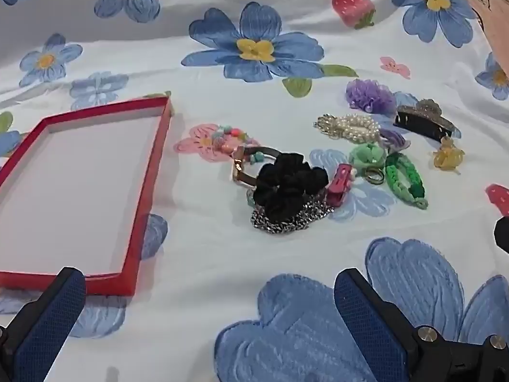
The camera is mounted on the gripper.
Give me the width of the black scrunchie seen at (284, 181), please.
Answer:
Approximately 1.9 inches
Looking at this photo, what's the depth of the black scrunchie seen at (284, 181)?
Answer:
Approximately 9.9 inches
